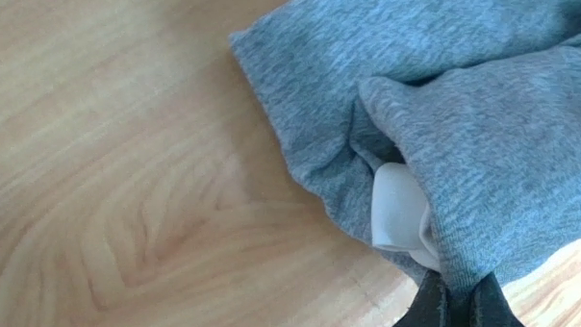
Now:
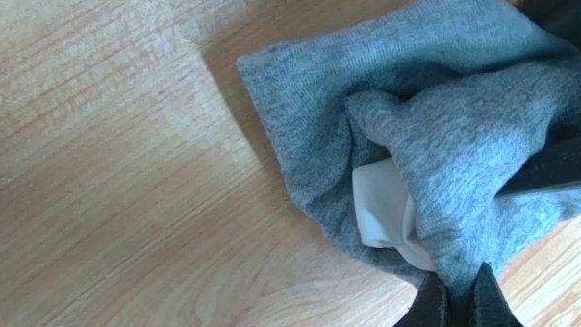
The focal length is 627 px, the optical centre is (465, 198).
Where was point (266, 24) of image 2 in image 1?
out of view
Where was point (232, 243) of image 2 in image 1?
[180, 145]
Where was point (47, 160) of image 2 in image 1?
out of view
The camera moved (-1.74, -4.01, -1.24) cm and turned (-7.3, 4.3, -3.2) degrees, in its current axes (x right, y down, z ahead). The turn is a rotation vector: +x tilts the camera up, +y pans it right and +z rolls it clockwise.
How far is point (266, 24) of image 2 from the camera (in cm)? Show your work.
In image 1: out of view, so can't triangulate
Depth by eye ≈ 12.2 cm
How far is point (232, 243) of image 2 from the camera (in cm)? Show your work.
In image 1: (180, 145)
Lens distortion: small
Corrected for the turn = (180, 145) rotated by (7.3, -4.3, 3.2) degrees = (120, 41)
Parallax in y = 41 - 243 = -202 px
Pixels from centre = 41 - 198 = -157 px
Depth = (focal length × move down - pixels from centre × move ahead) / parallax = (627 × (-4.01) - (-157) × (-1.24)) / (-202) = (-2514.27 - 194.68) / (-202) = -2708.95 / (-202) = 13.4 cm
